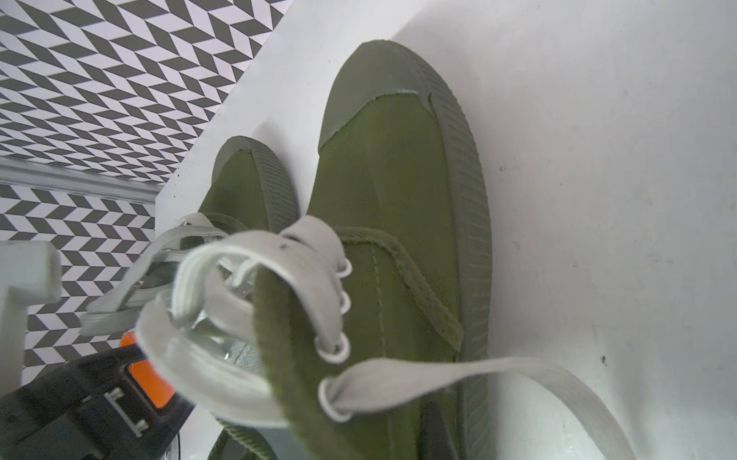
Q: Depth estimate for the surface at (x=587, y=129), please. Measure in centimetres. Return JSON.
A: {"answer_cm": 10.9}
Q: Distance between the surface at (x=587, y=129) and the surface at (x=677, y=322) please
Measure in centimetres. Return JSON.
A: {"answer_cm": 6.9}
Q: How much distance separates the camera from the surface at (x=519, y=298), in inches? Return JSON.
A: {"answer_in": 4.7}
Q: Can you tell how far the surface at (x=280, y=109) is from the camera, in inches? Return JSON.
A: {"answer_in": 11.4}
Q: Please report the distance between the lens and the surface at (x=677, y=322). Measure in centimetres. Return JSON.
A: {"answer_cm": 8.6}
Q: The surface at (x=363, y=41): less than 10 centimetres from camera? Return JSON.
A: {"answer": false}
